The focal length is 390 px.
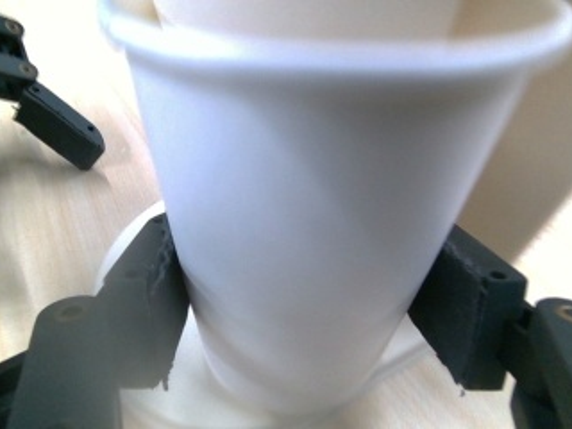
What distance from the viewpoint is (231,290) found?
6.6 cm

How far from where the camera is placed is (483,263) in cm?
7.5

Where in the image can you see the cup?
(311, 199)

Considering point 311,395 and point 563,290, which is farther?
point 563,290

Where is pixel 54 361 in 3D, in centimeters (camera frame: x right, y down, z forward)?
(-3.1, 2.0, 5.0)

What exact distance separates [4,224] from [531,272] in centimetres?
23.0

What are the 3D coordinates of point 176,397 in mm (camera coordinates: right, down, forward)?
(-32, 53, 110)

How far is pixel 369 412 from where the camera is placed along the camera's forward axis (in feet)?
0.409

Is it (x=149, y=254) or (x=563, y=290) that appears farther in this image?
(x=563, y=290)

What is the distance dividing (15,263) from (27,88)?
0.256 ft

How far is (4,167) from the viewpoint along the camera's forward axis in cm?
19.2

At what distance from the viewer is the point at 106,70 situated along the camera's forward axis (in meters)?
0.263

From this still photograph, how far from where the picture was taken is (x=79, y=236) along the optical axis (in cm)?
16.6

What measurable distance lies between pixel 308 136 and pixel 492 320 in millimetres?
52

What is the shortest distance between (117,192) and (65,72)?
0.134 meters

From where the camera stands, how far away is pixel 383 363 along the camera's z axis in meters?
0.135

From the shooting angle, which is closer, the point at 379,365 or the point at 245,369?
the point at 245,369

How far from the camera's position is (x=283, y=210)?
51mm
